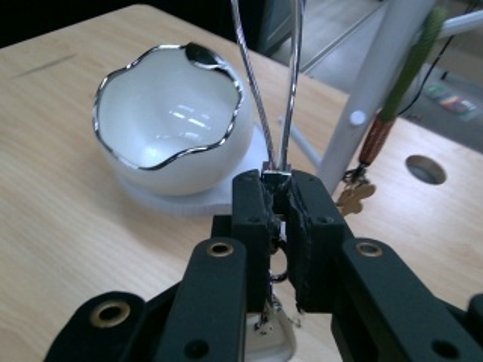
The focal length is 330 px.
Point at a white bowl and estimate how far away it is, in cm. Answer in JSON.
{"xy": [172, 115], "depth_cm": 32.0}
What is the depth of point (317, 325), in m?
0.252
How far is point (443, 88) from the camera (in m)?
1.906
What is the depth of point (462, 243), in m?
0.325
